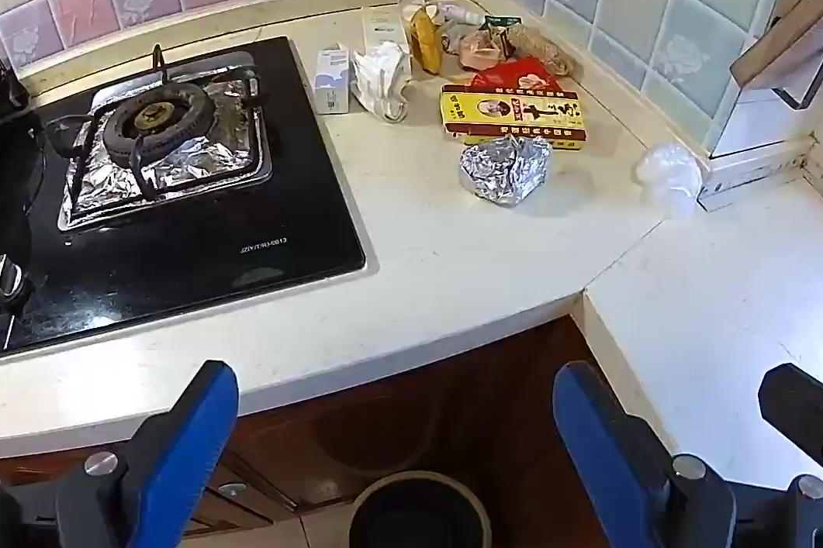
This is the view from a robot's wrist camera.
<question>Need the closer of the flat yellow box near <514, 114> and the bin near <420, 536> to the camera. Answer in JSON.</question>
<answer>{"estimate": "flat yellow box"}</answer>
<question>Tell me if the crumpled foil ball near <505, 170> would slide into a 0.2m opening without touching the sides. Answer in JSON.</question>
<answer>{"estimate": true}</answer>
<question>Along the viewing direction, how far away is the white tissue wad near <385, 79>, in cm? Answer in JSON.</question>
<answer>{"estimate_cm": 44.0}</answer>
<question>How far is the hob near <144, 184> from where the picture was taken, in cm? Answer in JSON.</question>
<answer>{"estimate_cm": 36.5}</answer>
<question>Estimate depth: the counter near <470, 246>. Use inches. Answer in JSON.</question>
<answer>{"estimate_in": 14.8}</answer>
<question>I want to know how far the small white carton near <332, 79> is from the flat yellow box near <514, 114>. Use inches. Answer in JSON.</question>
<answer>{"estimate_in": 7.5}</answer>
